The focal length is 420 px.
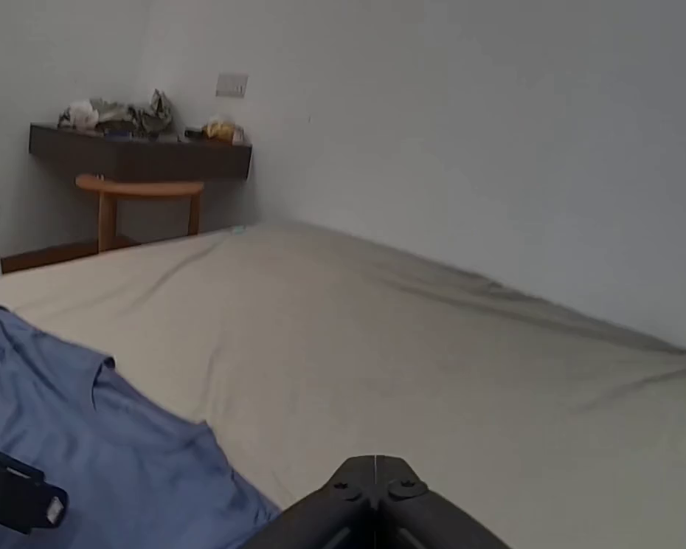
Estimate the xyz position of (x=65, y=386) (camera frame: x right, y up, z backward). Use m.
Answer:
(-0.367, -0.143, -0.463)

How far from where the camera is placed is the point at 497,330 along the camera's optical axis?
0.898 metres

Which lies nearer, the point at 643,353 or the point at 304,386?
the point at 304,386

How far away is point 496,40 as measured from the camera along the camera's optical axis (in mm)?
1115

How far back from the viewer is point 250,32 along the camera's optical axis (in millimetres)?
1559

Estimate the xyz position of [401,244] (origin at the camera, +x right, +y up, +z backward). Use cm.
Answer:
(19.7, 10.1, -139.8)

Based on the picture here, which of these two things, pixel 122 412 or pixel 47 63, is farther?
pixel 47 63

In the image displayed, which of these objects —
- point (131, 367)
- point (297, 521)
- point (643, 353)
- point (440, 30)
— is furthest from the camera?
point (440, 30)

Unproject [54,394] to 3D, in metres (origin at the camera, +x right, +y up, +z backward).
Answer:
(-0.373, -0.149, -0.444)

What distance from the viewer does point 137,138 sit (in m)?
1.256

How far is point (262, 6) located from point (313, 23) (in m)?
0.297

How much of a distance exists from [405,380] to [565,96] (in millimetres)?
976

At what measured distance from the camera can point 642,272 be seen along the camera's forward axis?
1.020m

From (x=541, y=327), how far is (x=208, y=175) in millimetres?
1228

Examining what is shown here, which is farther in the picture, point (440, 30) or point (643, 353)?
point (440, 30)

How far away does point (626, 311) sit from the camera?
106.1 centimetres

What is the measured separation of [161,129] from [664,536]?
81.84 inches

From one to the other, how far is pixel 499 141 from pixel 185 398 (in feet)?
3.637

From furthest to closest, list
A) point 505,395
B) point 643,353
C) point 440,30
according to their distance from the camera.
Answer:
point 440,30, point 643,353, point 505,395

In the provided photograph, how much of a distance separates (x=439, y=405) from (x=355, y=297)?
1.306ft

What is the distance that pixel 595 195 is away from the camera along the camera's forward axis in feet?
3.469

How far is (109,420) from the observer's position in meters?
0.433

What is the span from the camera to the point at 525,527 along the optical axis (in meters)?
0.376
